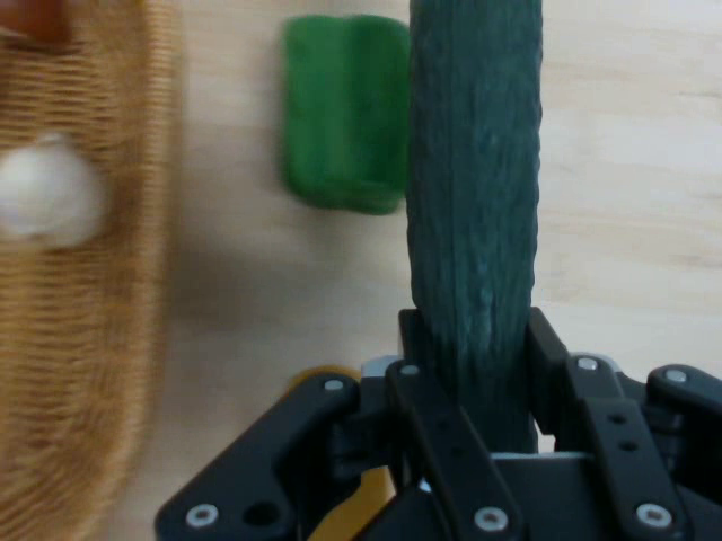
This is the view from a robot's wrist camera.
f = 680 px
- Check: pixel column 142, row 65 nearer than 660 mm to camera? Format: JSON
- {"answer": true}
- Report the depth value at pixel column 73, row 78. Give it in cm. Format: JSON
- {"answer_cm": 33.0}
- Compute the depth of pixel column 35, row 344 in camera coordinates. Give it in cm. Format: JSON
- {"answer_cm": 30.9}
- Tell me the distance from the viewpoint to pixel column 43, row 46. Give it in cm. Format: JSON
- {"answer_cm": 33.2}
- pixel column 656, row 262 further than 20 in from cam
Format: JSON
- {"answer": false}
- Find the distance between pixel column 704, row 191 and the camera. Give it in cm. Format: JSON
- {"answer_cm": 33.3}
